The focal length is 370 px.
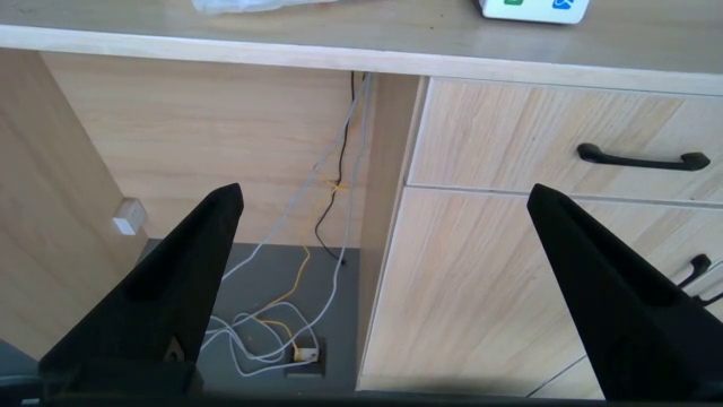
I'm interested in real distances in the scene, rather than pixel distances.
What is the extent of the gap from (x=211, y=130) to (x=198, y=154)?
10.8cm

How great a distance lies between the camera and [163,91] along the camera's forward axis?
37.01 inches

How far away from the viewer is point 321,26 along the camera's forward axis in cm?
34.8

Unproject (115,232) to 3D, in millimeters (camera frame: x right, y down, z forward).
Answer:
(-806, 52, 1181)

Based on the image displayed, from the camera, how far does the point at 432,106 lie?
370 mm

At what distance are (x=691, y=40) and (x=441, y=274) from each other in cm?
38.1

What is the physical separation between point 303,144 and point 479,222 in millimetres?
694

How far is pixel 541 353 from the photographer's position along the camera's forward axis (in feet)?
2.45

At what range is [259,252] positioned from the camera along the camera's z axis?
137.2 cm

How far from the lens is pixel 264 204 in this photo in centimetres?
124.6

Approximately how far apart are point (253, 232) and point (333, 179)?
41.3 cm

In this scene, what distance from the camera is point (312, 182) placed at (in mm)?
1166

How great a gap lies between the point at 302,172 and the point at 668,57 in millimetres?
939

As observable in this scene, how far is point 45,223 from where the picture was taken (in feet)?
3.03

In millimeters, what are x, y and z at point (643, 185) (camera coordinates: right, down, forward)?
(300, -33, 411)

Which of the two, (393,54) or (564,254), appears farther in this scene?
(393,54)

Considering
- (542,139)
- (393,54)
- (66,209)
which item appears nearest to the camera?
(393,54)

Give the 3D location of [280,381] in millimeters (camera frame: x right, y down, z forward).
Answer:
(-263, 498, 1127)

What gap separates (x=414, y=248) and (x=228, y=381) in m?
0.89

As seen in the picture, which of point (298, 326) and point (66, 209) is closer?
point (66, 209)

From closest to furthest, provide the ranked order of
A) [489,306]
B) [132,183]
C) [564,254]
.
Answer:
[564,254] → [489,306] → [132,183]

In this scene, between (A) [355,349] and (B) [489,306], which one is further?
(A) [355,349]

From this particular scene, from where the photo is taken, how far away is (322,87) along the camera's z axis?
921 mm
